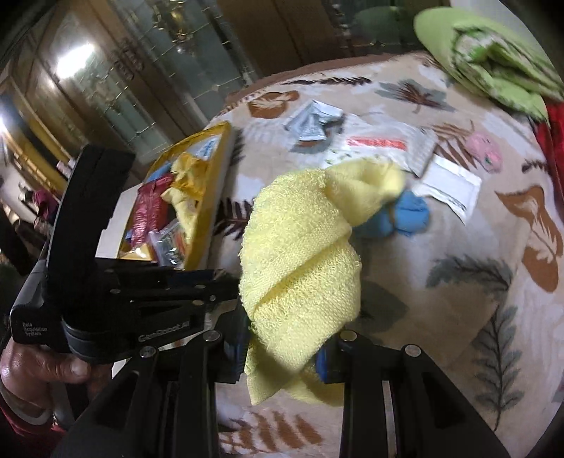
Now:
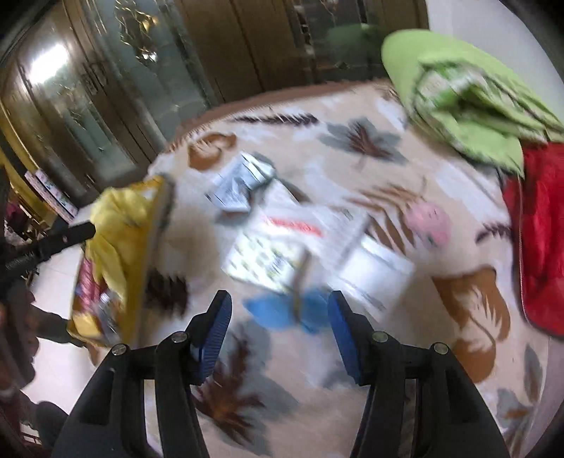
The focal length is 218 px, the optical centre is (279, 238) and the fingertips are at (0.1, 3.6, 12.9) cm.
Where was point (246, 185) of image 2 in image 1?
[321, 120]
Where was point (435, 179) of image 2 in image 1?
[480, 122]
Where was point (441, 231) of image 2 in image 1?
[495, 153]
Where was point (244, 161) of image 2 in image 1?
[314, 103]
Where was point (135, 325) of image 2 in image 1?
[205, 250]
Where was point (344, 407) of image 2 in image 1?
[453, 303]
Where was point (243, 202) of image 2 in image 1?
[320, 132]
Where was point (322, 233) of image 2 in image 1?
[405, 144]
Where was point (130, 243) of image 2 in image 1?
[197, 178]
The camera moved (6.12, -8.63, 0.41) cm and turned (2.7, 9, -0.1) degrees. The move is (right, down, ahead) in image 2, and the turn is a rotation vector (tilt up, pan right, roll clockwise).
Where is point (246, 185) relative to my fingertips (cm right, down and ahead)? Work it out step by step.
Same point in image 1: (321, 120)
Lens distortion: too large to triangulate
Depth by eye ≈ 28.7 cm
Right of the camera ≈ -4.5 cm
Down from the camera ≈ -7.3 cm
Offset = (right, down, depth) - fingertips = (-4.5, -7.3, 28.7) - (0.1, 3.6, 12.9) = (-4.6, -10.9, 15.8) cm
Between the fingers? no
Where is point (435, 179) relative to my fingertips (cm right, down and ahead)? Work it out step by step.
Same point in image 1: (480, 122)
Lens distortion: too large to triangulate
Depth by eye ≈ 23.6 cm
Right of the camera ≈ 21.4 cm
Down from the camera ≈ -8.1 cm
Offset = (right, down, depth) - fingertips = (21.4, -8.1, 23.6) - (0.1, 3.6, 12.9) = (21.3, -11.7, 10.7) cm
Between the fingers? no
